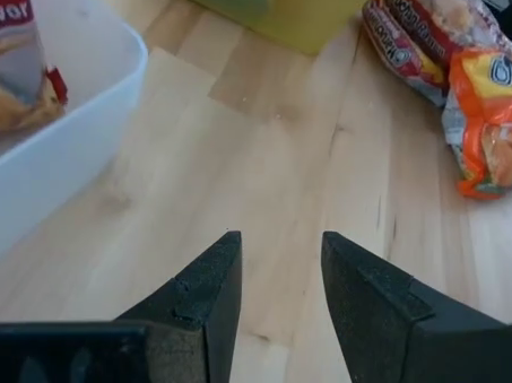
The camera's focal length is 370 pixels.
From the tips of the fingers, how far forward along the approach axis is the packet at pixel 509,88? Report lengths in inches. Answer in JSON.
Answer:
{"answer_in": 6.3}
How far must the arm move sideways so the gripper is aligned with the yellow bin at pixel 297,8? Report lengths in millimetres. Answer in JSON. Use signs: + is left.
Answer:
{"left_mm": -23}
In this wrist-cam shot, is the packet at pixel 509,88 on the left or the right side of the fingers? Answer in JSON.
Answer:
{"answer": "right"}
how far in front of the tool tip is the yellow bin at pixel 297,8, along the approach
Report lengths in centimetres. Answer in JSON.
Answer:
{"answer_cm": 18.6}
